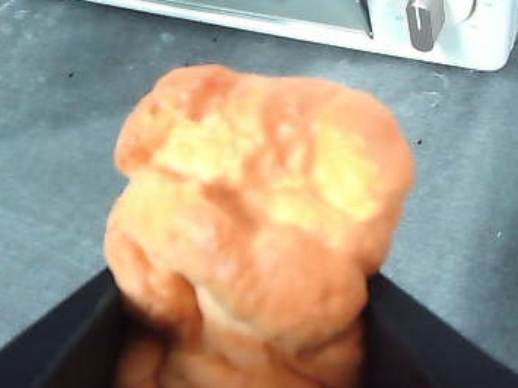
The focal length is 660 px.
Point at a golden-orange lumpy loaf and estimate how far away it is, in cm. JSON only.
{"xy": [254, 219], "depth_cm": 9.3}
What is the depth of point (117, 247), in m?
0.098
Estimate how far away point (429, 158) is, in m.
0.335
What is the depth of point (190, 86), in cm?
10.1
